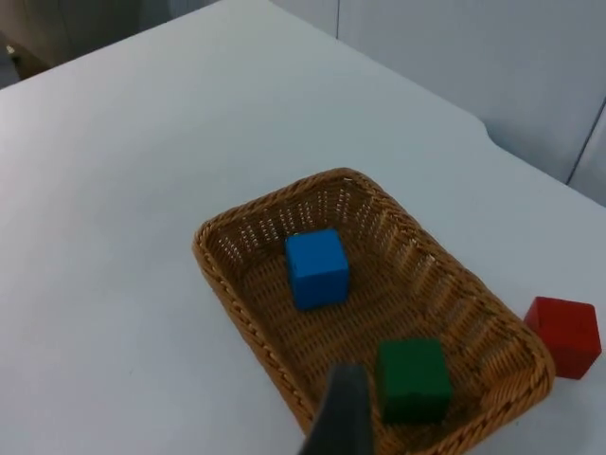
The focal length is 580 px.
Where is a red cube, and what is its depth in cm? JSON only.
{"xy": [564, 324], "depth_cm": 48.7}
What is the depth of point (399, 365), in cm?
44.3
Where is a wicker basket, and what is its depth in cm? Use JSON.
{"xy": [411, 289], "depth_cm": 54.8}
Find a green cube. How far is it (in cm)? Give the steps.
Location: (411, 372)
Edges: (410, 339), (416, 424)
Size in pixels = sqrt((416 - 410)**2 + (424 - 339)**2) = 85 px
Actual size ~ 6.8 cm
Depth = focal length * actual size / size in pixels = 580 * 6.8 / 85 = 46.4 cm
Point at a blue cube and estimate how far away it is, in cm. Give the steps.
Location: (318, 269)
Edges: (311, 233), (325, 304)
Size in pixels = sqrt((325 - 311)**2 + (304 - 233)**2) = 72 px
Actual size ~ 6.8 cm
Depth = focal length * actual size / size in pixels = 580 * 6.8 / 72 = 54.8 cm
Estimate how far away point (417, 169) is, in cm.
68.9
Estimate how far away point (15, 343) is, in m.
0.527
